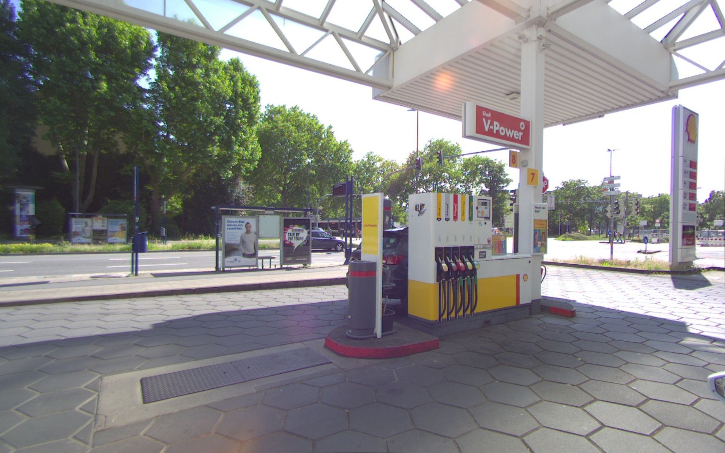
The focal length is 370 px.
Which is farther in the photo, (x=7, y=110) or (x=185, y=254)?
(x=7, y=110)

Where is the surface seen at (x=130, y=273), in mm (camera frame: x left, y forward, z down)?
(7687, 12169, 1384)

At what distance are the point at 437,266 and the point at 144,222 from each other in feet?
149

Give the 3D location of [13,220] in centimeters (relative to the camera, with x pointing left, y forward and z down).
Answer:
(3117, 3295, -77)

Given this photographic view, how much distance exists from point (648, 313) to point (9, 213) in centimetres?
4786

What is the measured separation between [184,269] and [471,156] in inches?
2537

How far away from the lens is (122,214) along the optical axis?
3436cm

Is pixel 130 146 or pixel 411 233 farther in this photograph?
pixel 130 146

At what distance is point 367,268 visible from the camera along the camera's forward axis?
4.41 meters

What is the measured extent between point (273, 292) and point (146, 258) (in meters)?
12.6

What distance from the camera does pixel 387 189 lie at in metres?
73.6

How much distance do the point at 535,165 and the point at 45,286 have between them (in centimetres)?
1162

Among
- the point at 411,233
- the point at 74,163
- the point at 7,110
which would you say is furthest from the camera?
the point at 74,163

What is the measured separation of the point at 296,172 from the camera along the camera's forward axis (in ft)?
178

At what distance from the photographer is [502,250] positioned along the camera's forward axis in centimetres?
640

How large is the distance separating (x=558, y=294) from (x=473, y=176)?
2518 inches

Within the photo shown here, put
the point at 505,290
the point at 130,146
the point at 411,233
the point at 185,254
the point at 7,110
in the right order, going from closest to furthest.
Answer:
the point at 411,233 → the point at 505,290 → the point at 185,254 → the point at 7,110 → the point at 130,146

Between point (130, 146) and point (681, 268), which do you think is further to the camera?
point (130, 146)

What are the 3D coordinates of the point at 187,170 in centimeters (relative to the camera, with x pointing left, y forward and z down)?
(1957, 4083, -624)

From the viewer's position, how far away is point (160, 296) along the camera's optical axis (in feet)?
25.7

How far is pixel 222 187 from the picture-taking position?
40540 millimetres

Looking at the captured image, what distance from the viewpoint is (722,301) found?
7.83m

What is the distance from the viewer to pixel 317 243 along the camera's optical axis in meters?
25.8
